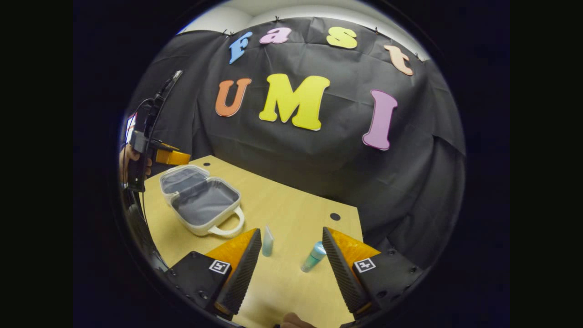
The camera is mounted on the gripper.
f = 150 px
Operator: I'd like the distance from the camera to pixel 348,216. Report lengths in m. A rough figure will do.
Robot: Close to 0.66 m.
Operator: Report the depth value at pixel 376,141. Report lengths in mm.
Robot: It's about 578 mm away.
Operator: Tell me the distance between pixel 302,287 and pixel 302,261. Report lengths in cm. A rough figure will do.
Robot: About 10 cm, straight-line.
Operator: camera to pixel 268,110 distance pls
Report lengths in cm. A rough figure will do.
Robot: About 72 cm.
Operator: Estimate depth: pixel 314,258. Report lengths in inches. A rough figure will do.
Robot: That's 12 in.
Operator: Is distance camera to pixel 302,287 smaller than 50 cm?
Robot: Yes.
